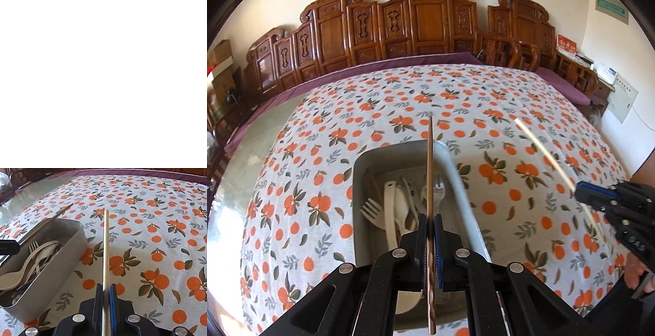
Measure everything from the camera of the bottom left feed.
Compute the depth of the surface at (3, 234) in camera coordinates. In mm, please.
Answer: I'd estimate 444 millimetres.
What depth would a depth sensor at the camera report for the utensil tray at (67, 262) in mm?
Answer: 251 millimetres or so.
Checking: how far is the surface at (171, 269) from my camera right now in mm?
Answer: The depth is 233 millimetres.
